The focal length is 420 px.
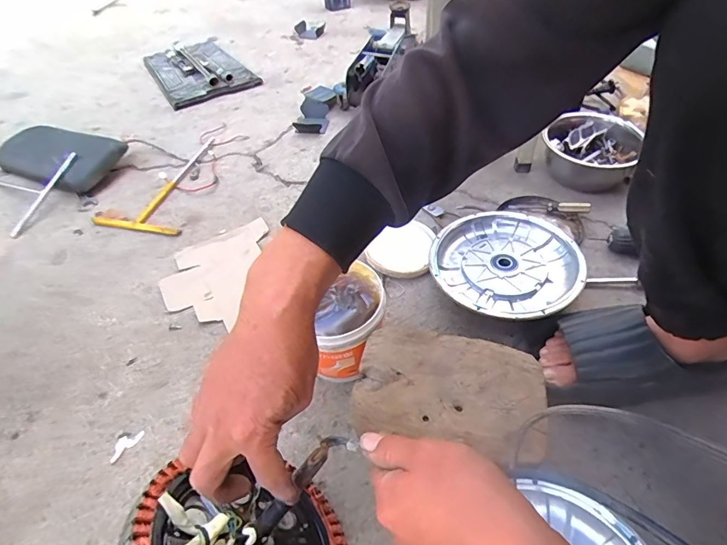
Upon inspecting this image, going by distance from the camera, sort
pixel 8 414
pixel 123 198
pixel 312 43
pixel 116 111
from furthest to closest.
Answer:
1. pixel 312 43
2. pixel 116 111
3. pixel 123 198
4. pixel 8 414

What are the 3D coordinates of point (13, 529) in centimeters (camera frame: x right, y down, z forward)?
(-36.7, 27.2, 46.6)

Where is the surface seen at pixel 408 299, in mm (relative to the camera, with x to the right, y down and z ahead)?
(69, 40, 634)

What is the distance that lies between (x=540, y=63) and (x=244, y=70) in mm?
1086

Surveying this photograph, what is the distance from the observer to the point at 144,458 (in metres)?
0.51

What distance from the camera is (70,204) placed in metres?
0.81

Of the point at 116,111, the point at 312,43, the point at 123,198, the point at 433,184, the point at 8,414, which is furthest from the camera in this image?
the point at 312,43

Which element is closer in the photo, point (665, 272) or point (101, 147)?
point (665, 272)

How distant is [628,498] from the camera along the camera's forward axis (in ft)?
1.43

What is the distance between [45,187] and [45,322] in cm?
28.6

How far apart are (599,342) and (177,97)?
3.493 feet

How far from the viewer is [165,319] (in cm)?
63.9

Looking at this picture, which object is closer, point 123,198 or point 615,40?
point 615,40

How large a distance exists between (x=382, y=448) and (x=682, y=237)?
268 millimetres

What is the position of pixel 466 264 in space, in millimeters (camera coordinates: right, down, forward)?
(156, -13, 627)

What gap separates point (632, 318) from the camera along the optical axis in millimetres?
492

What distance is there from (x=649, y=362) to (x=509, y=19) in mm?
390

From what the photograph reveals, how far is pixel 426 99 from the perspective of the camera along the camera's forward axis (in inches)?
11.99

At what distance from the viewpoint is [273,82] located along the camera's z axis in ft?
3.75

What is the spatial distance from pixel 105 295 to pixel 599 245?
0.79m

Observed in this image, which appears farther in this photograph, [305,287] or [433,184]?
[433,184]

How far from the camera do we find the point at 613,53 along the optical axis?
263 millimetres

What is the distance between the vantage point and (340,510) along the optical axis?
0.45 m
